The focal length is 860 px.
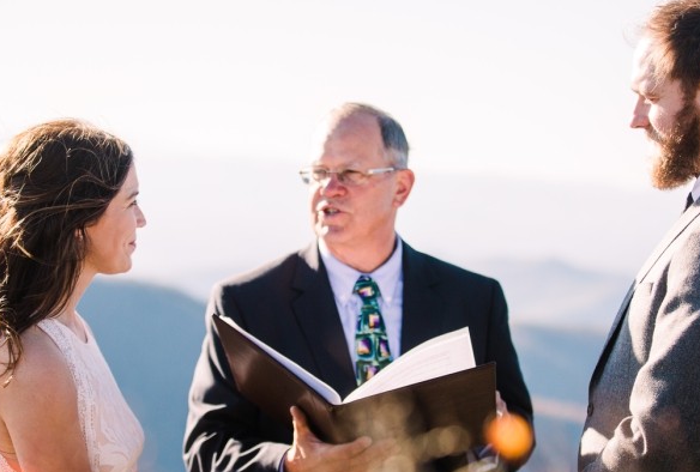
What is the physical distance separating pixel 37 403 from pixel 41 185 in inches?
23.5

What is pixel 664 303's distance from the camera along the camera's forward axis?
2.20 metres

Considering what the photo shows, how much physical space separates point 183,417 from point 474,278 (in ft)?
8.51

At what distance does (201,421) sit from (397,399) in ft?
3.32

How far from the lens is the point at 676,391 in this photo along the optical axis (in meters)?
2.08

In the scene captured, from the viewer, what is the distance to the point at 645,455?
2105 millimetres

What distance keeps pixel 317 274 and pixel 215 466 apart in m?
0.77

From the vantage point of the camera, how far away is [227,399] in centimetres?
295

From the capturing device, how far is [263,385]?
8.23ft

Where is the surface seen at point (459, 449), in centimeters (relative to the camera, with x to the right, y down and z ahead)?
(33, 65, 259)

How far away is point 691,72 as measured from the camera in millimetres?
2440

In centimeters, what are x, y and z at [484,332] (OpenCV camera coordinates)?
(50, 36, 321)

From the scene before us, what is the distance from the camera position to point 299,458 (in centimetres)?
253

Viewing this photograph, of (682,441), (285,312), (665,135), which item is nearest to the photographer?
(682,441)

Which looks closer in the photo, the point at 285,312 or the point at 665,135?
the point at 665,135

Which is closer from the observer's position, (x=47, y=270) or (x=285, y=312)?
(x=47, y=270)

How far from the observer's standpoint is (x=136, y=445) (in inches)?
102

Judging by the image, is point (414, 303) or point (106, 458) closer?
point (106, 458)

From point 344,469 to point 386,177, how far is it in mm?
1263

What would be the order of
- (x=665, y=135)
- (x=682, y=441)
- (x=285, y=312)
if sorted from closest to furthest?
(x=682, y=441), (x=665, y=135), (x=285, y=312)

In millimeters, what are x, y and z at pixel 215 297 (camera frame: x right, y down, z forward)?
(-487, 224, 3144)

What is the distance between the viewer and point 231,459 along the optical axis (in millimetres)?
2803

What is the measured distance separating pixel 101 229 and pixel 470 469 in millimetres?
1434
